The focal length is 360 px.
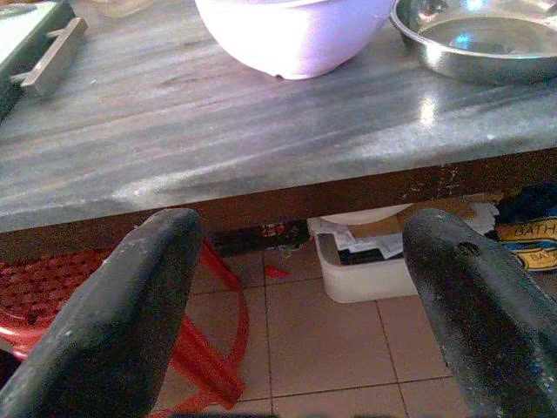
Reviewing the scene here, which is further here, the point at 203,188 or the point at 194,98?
the point at 194,98

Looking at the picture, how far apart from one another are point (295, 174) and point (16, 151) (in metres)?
0.191

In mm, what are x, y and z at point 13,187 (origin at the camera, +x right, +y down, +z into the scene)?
(-160, -12, 210)

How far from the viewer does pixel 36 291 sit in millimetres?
452

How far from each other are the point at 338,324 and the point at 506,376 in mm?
833

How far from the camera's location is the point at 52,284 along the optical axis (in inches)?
17.93

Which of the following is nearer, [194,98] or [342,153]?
[342,153]

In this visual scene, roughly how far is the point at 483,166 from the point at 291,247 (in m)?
0.805

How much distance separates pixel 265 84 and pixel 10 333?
44.2 centimetres

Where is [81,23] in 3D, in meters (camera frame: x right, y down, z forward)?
(-0.199, -0.184, 0.350)

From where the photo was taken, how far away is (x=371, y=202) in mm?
214

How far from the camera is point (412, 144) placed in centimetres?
18.9

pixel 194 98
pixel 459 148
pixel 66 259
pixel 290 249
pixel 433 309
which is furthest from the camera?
pixel 290 249

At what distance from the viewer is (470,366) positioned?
71 mm

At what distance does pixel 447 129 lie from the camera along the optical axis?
0.193 m

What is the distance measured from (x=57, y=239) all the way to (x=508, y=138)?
0.878 ft

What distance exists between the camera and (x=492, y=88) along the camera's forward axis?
0.209m

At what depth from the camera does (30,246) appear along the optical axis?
22.2cm

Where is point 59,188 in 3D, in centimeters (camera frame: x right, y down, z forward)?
(-12.8, -1.1, 20.3)

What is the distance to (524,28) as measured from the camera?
240 millimetres

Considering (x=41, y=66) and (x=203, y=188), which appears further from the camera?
(x=41, y=66)

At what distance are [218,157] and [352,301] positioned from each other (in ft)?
2.476

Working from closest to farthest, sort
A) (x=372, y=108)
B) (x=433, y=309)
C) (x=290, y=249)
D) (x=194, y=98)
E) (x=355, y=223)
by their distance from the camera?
(x=433, y=309) < (x=372, y=108) < (x=194, y=98) < (x=355, y=223) < (x=290, y=249)
